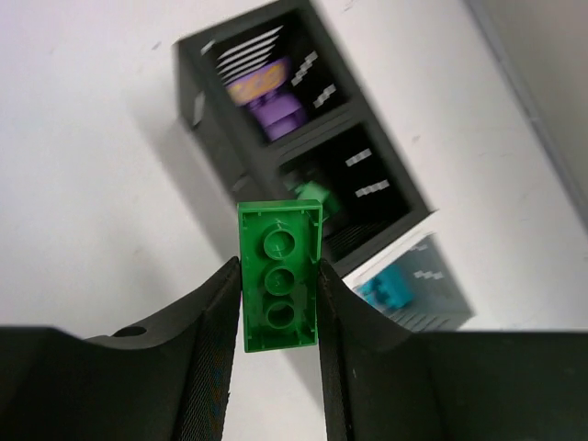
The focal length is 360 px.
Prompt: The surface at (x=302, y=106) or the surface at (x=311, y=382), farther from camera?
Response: the surface at (x=311, y=382)

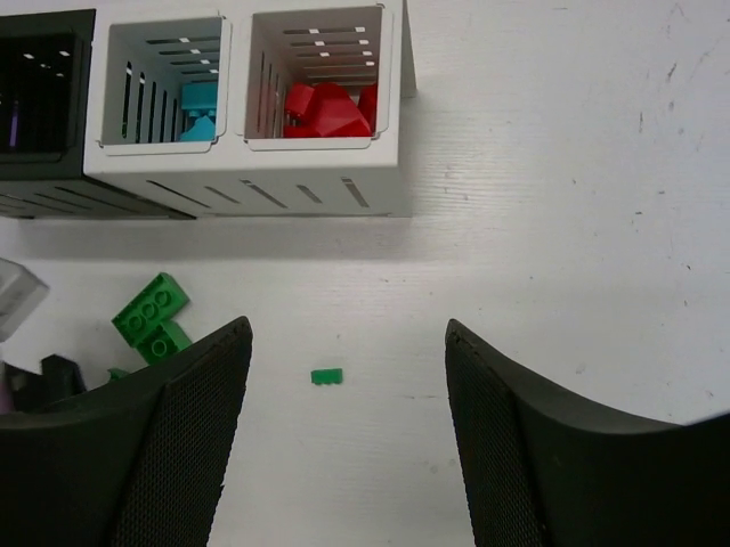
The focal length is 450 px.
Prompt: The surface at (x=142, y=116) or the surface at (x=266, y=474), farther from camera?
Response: the surface at (x=266, y=474)

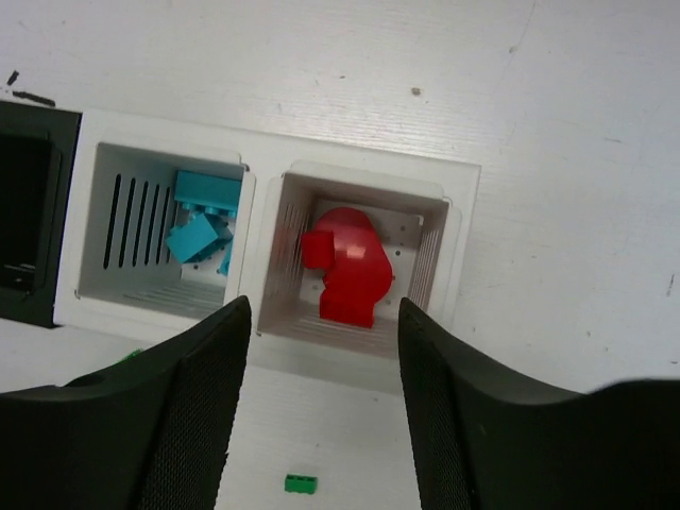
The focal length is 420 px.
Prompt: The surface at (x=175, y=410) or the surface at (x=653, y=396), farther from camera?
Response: the surface at (x=175, y=410)

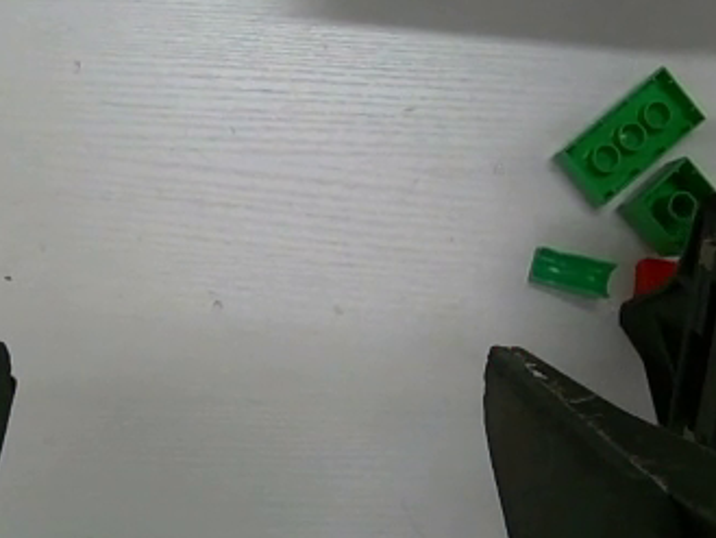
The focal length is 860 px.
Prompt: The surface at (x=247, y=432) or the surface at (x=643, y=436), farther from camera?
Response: the surface at (x=247, y=432)

